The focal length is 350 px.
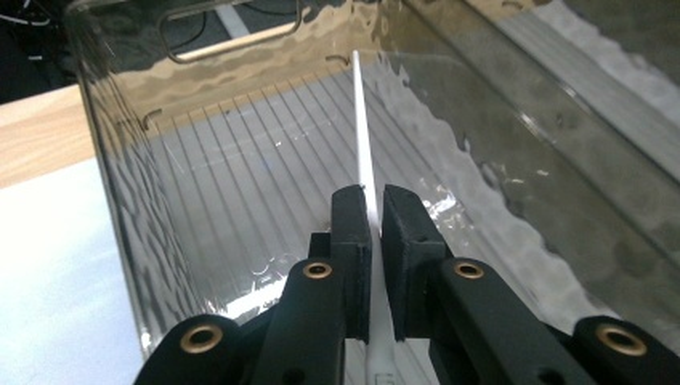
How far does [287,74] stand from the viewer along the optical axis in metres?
0.24

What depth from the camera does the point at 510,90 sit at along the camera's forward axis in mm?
173

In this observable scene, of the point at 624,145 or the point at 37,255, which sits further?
the point at 37,255

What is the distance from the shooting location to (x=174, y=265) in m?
0.16

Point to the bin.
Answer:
(563, 153)

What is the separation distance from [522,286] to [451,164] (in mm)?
74

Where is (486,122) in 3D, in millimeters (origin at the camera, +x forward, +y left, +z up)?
(161, -68, 32)

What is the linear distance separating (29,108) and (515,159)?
0.31 meters

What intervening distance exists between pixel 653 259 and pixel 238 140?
0.20 m

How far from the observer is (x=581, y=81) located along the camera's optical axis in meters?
0.26

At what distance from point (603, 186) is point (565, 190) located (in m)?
0.03

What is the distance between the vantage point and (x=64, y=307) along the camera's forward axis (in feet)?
0.54

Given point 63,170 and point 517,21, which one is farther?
point 517,21

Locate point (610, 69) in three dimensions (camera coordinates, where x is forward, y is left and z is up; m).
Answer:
(0.268, -0.210, 0.095)

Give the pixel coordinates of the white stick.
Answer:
(364, 130)

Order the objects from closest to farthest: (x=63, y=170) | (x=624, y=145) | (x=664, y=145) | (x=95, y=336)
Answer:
(x=624, y=145), (x=95, y=336), (x=63, y=170), (x=664, y=145)

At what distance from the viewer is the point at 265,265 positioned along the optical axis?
180 mm

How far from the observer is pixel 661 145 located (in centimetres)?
23.6

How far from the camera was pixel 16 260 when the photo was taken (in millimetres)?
175
